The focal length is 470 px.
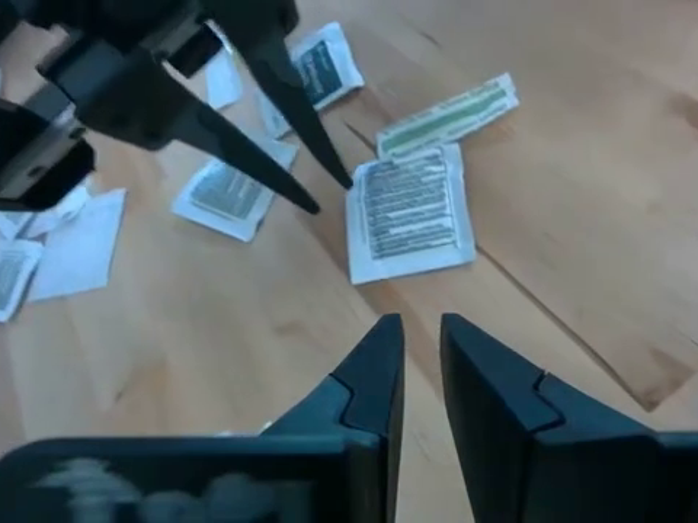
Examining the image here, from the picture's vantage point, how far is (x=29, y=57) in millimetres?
422

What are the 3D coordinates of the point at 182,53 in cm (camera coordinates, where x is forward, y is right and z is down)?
(17.9, -6.1, -7.7)

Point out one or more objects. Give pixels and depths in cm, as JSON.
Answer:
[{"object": "narrow green-striped strip", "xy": [448, 118], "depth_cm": 19.3}]

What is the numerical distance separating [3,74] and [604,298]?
511mm

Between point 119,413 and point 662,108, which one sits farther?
point 119,413

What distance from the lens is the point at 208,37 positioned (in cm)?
18.1

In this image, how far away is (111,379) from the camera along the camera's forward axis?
232 mm

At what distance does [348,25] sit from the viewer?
24.4 cm

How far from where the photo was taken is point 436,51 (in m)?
0.209

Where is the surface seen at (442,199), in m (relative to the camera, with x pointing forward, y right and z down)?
(0.180, 0.036, -0.024)

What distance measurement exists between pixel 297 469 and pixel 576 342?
0.129 metres

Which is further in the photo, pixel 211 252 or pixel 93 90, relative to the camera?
pixel 211 252

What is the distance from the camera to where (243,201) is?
23.1 centimetres

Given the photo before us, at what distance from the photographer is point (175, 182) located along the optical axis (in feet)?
0.866

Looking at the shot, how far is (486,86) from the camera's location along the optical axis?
0.190 meters

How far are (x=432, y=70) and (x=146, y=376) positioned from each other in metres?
0.189

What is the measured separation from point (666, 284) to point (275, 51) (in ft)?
0.475

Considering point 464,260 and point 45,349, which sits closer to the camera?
point 464,260
